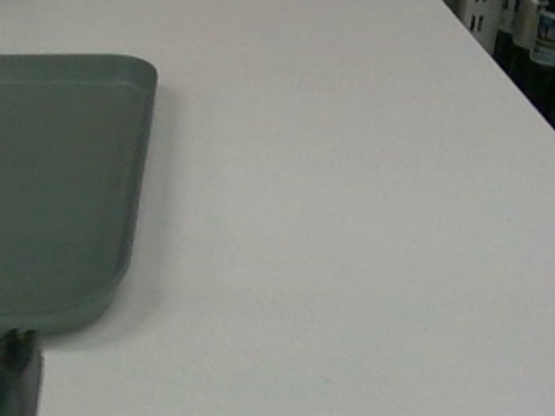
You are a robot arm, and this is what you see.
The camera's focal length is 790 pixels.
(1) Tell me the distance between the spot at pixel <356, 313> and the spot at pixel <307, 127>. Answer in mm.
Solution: 168 millimeters
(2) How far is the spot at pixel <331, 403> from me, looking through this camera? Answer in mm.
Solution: 276 millimeters
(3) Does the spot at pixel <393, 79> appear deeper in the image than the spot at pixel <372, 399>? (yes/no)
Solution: Yes
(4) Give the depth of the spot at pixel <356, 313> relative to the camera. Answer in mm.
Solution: 319 millimeters
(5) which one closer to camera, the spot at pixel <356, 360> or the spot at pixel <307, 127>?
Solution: The spot at pixel <356, 360>
